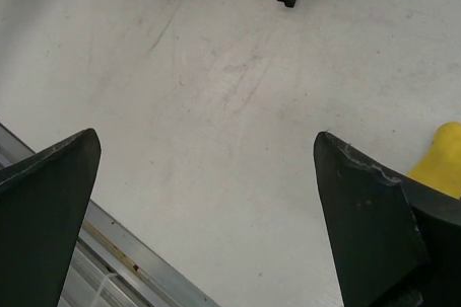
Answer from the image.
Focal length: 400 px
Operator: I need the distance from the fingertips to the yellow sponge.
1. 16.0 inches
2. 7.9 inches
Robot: 2
